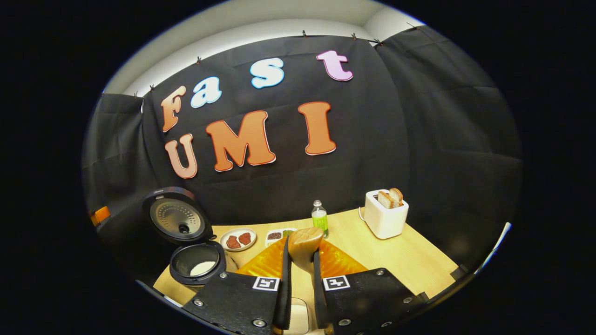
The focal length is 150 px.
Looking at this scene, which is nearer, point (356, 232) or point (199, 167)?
point (356, 232)

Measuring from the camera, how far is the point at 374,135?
2.365 ft

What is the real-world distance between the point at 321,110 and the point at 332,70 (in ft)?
0.977

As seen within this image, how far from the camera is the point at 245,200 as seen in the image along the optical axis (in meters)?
0.813

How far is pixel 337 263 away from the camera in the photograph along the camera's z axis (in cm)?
8.8

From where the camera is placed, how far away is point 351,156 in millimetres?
751

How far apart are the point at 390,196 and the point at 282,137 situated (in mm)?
585

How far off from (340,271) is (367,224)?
0.631 metres

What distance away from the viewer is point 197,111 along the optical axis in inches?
26.45

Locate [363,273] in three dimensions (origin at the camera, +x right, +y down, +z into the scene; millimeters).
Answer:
(39, 71, 63)

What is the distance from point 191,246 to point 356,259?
58.5 centimetres

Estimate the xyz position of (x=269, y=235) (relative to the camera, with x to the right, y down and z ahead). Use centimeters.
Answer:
(-15.0, 35.9, 65.6)

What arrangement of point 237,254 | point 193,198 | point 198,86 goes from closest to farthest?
point 193,198
point 237,254
point 198,86

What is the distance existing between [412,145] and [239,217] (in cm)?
116.8

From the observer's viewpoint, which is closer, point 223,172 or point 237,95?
point 237,95

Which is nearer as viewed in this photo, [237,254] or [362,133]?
[237,254]

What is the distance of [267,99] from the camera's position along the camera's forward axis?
0.679 m

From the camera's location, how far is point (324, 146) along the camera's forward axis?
2.436 ft

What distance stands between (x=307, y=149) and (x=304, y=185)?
0.216m

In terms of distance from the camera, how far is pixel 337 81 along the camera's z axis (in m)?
0.657

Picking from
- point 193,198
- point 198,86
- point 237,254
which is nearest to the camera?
point 193,198

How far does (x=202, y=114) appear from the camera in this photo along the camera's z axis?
0.678 metres

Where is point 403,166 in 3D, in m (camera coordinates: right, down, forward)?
(0.633, -0.031, 0.749)
